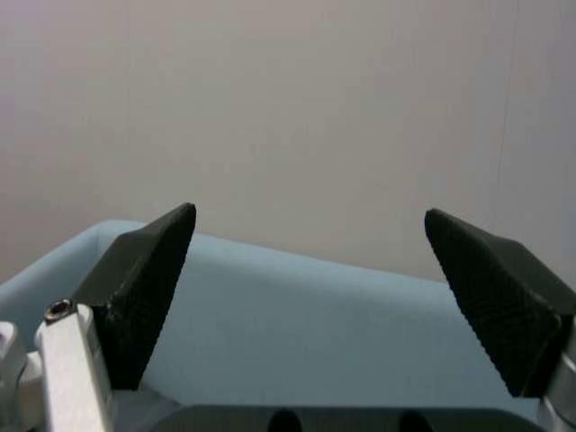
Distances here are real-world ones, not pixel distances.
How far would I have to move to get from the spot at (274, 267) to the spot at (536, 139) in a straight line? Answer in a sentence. The estimated distance from the spot at (536, 139) to the spot at (274, 267) is 0.656 m.
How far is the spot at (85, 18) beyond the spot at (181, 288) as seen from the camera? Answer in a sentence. Along the optical axis, the spot at (85, 18) is offset behind the spot at (181, 288) by 0.166 m.
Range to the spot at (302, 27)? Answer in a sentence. The spot at (302, 27) sits 0.793 m from the camera.
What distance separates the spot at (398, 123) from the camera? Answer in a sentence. The distance between the lens and the spot at (398, 123) is 0.749 m.
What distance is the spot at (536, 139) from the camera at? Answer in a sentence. The spot at (536, 139) sits 0.655 m from the camera.
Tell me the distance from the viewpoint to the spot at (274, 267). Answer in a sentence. The spot at (274, 267) has a depth from the camera of 0.780 m.
